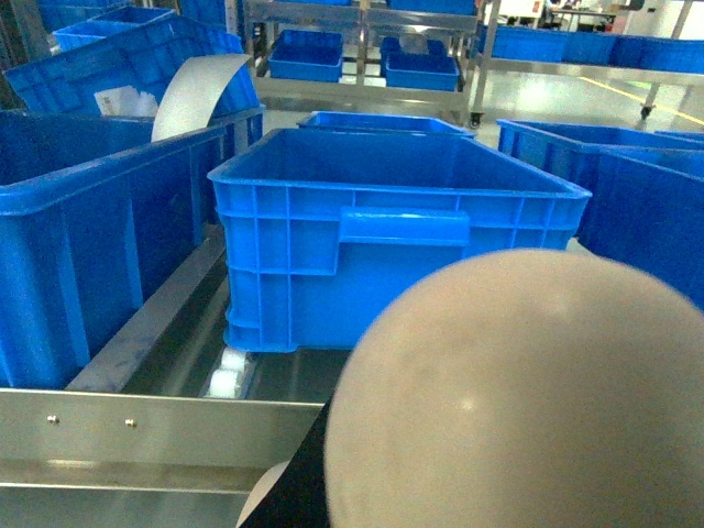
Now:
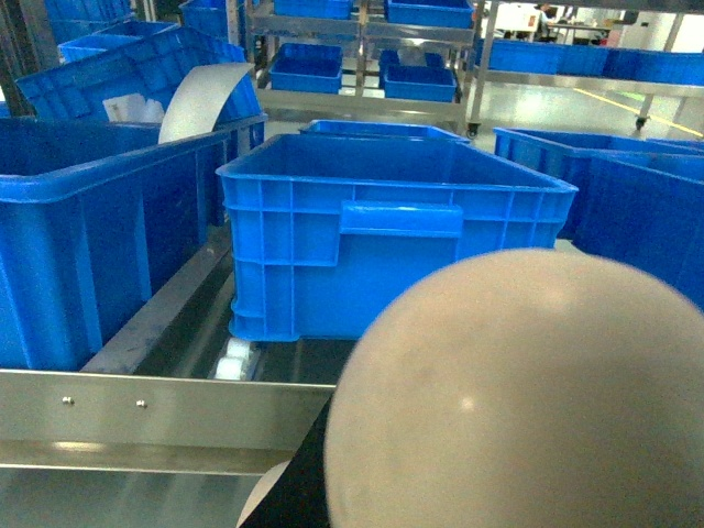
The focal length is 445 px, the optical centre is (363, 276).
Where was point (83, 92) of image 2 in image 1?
[73, 85]
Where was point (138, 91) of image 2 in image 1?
[130, 84]
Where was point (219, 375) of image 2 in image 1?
[213, 388]
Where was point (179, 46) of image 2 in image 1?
[173, 36]
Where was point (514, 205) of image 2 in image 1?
[523, 211]
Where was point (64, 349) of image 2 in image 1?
[48, 364]
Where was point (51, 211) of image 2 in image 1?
[29, 223]
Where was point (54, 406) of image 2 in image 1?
[39, 425]
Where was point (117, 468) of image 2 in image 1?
[107, 485]
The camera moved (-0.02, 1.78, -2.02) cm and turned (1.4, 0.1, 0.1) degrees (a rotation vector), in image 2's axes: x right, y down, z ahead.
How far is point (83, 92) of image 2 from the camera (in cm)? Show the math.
Match in image 1: (73, 85)
Lens distortion: small
With the camera's turn undone = (73, 85) rotated by (-1.4, -0.1, -0.1) degrees = (75, 98)
Parallax in x = 75 - 83 = -8 px, too small to triangulate
Estimated depth ≈ 78.7 cm
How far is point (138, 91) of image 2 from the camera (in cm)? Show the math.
Match in image 1: (130, 84)
Lens distortion: small
With the camera's turn undone = (130, 84) rotated by (-1.4, -0.1, -0.1) degrees = (131, 97)
Parallax in x = 131 - 138 = -7 px, too small to triangulate
Estimated depth ≈ 80.8 cm
